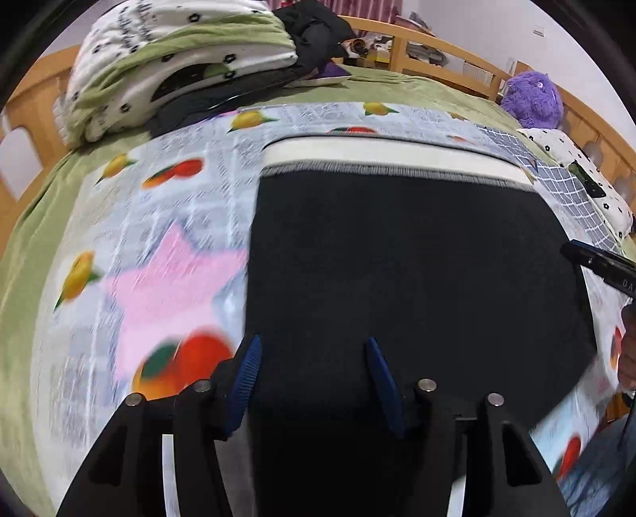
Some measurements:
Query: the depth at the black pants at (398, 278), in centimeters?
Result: 14.3 centimeters
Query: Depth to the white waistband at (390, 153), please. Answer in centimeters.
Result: 18.7 centimeters
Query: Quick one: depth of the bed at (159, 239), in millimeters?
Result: 197 millimeters
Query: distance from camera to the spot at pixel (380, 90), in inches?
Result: 20.9 inches
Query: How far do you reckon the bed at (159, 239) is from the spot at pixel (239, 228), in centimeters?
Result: 8.2 centimeters
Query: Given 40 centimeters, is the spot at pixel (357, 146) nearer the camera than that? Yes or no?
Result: Yes
